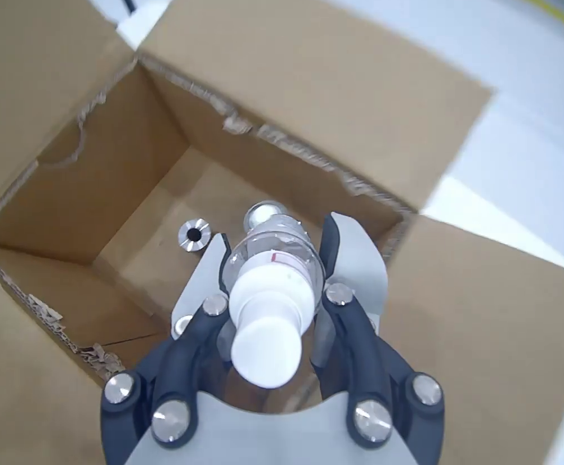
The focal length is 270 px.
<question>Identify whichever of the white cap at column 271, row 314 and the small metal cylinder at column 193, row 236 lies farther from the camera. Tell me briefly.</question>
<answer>Farther: the small metal cylinder</answer>
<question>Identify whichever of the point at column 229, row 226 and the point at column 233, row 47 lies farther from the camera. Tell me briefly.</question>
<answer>Farther: the point at column 229, row 226</answer>
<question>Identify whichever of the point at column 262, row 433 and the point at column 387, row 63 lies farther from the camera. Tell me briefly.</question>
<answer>Farther: the point at column 387, row 63</answer>
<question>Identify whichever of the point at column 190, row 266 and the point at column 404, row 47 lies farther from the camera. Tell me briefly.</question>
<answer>Farther: the point at column 190, row 266</answer>
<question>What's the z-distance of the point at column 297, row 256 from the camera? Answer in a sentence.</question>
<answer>The depth is 9.5 cm.</answer>
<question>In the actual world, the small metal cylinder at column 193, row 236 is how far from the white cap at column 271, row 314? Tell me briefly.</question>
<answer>Best guess: 28.4 cm.</answer>
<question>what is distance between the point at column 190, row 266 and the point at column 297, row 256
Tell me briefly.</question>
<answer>Just about 29.5 cm.</answer>
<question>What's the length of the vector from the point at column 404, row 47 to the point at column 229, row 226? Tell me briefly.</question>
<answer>Around 28.0 cm.</answer>
